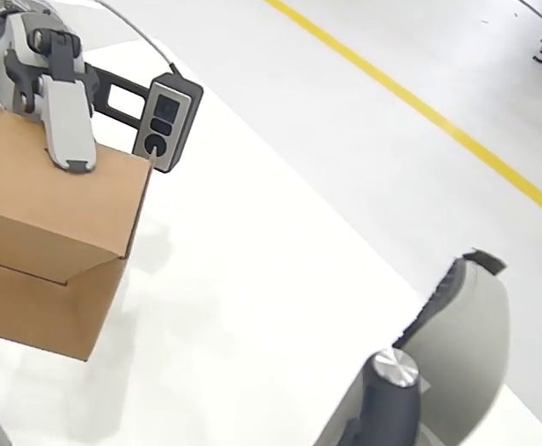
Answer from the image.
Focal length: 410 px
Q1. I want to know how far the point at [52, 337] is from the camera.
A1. 0.179 m

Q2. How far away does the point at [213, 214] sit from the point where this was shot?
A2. 0.479 m

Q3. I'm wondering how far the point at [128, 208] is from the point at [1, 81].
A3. 0.125 m

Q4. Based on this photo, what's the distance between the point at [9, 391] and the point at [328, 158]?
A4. 1.344 m

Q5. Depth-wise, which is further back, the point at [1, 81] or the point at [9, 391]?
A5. the point at [9, 391]

